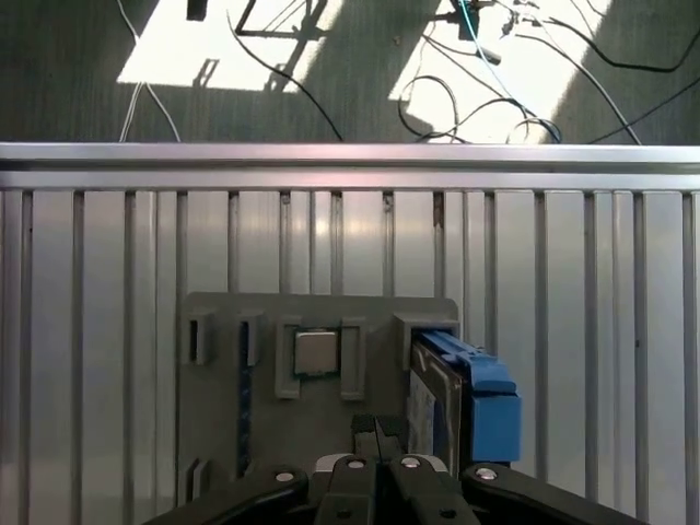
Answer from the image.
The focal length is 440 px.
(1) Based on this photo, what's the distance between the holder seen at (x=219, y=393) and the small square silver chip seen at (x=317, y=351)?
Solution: 81 mm.
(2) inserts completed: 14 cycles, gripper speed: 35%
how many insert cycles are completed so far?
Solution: 14 cycles have been completed so far.
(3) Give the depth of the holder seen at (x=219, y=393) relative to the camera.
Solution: 323 mm.
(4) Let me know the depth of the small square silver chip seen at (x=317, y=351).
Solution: 317 mm.
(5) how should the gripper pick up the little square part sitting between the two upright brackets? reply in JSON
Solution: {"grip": "by opposite edges", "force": "light", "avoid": "touching the underside contacts"}
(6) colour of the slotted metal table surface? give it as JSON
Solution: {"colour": "silver"}
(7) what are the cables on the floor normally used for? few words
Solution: carrying power or data
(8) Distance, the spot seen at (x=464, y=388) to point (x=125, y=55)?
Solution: 1357 mm.
